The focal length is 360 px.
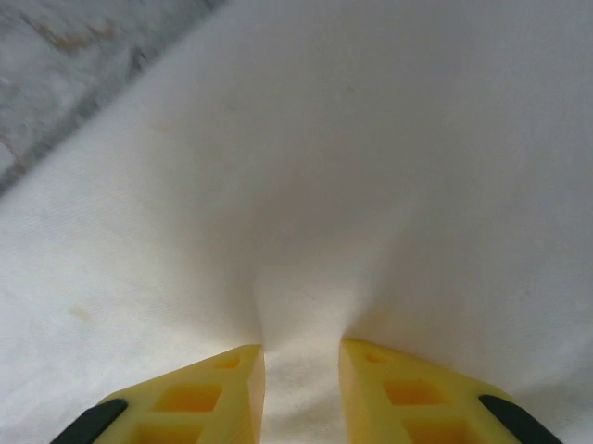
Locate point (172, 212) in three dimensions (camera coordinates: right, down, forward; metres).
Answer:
(-0.030, -0.002, 0.087)

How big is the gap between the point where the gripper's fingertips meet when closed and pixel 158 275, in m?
0.04

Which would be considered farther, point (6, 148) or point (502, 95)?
point (6, 148)

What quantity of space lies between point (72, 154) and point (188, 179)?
29 millimetres

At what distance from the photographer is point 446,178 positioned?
0.227 feet

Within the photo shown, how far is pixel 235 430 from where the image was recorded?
2.40 inches

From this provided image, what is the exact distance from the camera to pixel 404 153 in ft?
0.23

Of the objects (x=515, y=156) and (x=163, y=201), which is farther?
(x=163, y=201)

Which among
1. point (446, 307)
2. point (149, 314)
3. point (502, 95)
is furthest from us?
point (149, 314)

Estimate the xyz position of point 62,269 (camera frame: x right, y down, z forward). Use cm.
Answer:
(-6.9, 1.4, 10.5)

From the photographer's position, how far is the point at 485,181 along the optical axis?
0.07m

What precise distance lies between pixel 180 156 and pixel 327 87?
35 millimetres

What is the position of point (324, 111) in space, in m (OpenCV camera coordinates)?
(0.005, -0.021, 0.068)

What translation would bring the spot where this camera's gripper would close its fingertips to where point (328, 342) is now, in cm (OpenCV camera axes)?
(0.7, -0.3, 0.5)

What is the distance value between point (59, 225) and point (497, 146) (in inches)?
4.16

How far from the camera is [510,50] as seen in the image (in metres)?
0.06

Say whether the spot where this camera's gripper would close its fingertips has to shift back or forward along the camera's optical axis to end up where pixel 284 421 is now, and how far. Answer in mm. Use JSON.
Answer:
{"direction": "forward", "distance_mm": 27}

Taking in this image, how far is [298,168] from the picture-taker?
75mm

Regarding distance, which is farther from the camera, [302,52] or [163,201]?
[163,201]

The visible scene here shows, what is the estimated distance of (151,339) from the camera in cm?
11.3

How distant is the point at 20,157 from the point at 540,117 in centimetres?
11.2

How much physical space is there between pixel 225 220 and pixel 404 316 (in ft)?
0.16

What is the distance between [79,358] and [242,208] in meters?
0.10

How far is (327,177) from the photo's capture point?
0.07m

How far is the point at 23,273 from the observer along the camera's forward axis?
0.361 ft

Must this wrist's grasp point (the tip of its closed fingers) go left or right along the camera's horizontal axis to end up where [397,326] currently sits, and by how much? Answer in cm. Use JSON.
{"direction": "right", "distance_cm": 2.4}

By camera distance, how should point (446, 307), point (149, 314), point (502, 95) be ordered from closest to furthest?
point (502, 95) < point (446, 307) < point (149, 314)
